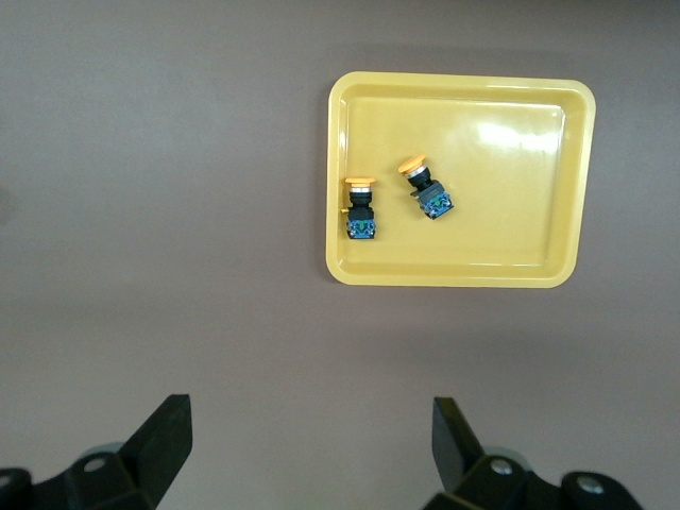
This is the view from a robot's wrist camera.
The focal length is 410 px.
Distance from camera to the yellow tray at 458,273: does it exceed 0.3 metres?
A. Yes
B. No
A
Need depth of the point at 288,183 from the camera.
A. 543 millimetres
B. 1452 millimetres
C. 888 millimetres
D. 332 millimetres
A
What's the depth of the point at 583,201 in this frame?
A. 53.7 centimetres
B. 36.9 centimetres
A
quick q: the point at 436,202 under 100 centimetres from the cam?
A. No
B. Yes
B
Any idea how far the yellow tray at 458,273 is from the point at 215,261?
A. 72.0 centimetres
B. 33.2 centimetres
B
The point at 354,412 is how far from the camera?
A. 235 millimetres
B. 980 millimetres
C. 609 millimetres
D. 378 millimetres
C
